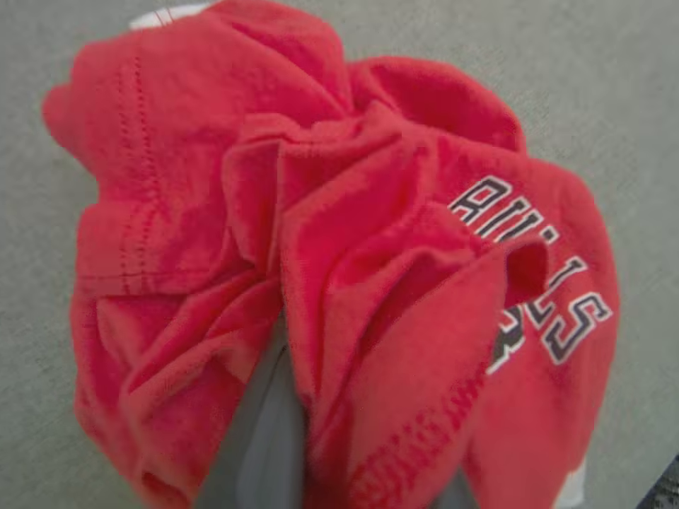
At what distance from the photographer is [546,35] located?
0.18m

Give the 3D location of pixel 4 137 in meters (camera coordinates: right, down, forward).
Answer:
(-0.133, -0.046, 0.124)

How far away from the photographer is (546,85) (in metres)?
0.18

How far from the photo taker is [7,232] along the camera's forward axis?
0.12 meters

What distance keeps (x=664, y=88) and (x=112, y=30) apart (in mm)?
290

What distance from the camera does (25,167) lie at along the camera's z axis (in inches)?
4.83

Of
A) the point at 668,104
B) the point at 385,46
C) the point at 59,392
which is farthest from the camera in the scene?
the point at 668,104

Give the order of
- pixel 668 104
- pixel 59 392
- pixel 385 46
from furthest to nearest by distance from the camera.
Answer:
pixel 668 104 > pixel 385 46 > pixel 59 392

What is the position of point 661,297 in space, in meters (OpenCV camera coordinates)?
(0.155, 0.021, 0.169)

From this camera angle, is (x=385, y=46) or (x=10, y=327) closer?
(x=10, y=327)

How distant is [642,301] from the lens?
16.6 cm

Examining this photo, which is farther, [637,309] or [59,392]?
[637,309]

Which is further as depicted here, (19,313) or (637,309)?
(637,309)

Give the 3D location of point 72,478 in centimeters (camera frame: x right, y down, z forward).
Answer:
(-8.7, 7.4, 10.6)

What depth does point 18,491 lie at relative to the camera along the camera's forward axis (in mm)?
102

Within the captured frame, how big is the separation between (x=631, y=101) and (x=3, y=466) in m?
0.32

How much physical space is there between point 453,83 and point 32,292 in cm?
16.8

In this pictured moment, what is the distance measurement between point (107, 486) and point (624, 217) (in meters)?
0.24

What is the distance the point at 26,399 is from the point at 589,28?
315 mm

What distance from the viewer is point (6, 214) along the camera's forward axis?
4.63 inches

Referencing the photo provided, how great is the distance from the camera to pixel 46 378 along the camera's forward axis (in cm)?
11.0

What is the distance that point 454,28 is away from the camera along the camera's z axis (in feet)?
0.57

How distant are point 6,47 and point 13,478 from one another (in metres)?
0.17
